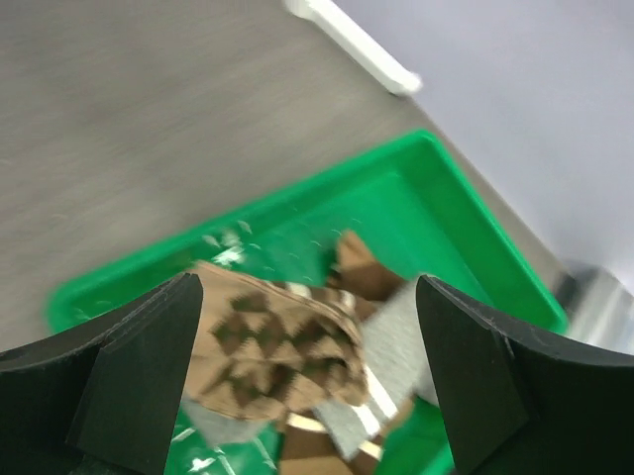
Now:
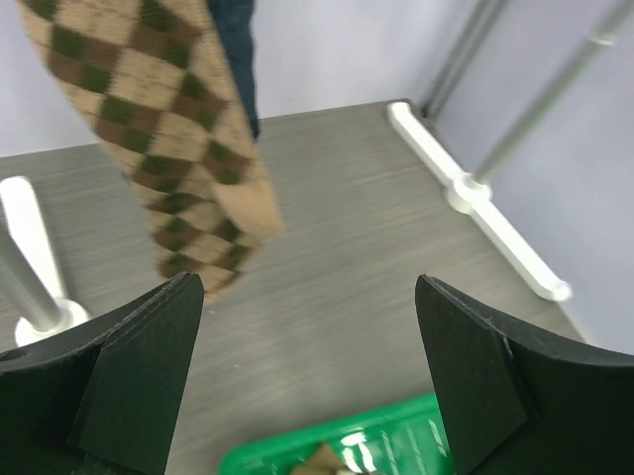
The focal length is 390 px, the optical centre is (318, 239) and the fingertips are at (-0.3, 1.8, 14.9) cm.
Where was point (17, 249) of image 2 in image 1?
out of view
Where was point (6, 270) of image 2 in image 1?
out of view
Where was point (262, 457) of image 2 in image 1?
[97, 285]
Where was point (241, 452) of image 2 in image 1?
[72, 283]
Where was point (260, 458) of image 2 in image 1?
[95, 286]
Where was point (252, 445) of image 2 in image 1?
[85, 273]
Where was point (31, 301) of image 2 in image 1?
out of view
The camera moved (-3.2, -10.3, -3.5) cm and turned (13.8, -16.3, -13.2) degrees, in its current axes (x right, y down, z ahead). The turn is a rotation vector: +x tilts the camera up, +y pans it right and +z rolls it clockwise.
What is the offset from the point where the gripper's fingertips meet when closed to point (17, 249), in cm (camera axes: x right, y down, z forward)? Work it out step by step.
Match in image 1: out of view, so can't triangulate
Depth ≈ 24.7 cm
Right of the camera ≈ -19.3 cm
Down from the camera ≈ 0.7 cm
From the fingertips = (right, down, depth) − fingertips = (-19.3, 0.7, 24.7) − (-0.3, 1.8, 14.9) = (-19.0, -1.1, 9.8) cm
Between the fingers? no
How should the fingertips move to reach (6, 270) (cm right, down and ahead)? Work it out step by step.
Match in image 1: out of view, so can't triangulate
Depth ≈ 24.4 cm
Right of the camera ≈ -19.8 cm
Down from the camera ≈ 2.0 cm
From the fingertips = (right, down, depth) − fingertips = (-19.8, 2.0, 24.4) − (-0.3, 1.8, 14.9) = (-19.5, 0.2, 9.5) cm
Between the fingers? no
